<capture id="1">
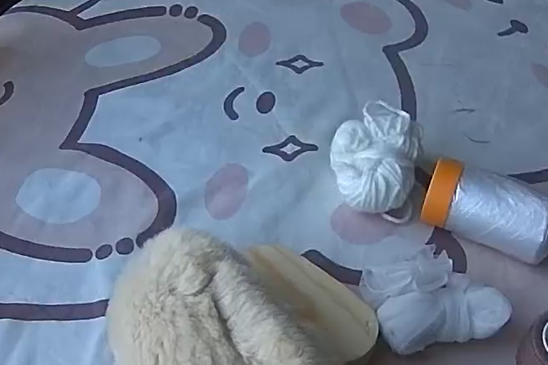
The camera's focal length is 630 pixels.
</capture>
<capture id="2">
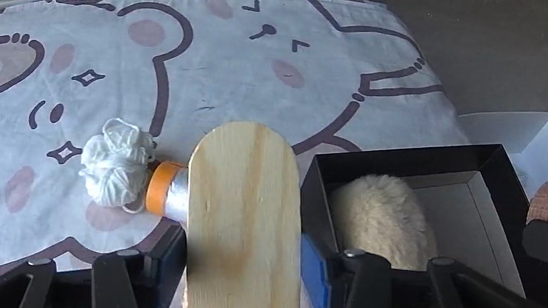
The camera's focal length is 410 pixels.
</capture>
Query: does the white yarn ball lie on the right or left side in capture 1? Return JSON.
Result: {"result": "right"}
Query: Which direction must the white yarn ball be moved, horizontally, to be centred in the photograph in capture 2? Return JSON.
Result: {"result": "right"}
